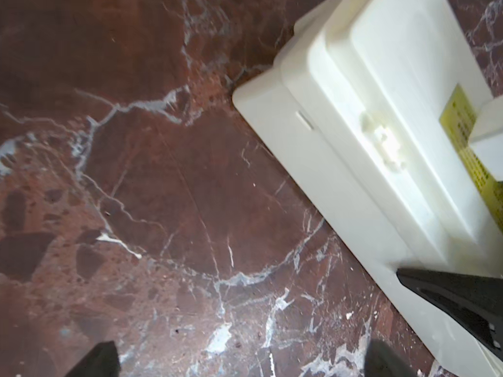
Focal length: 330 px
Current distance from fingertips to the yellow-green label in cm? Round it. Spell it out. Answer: sixteen centimetres
